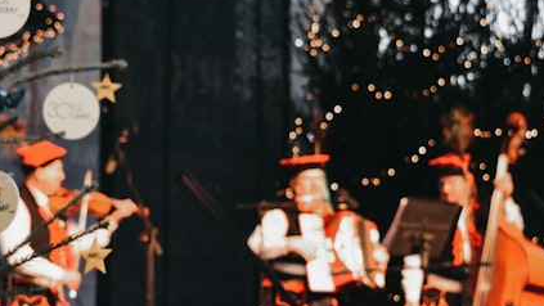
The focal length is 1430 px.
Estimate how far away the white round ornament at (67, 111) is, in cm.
292.8
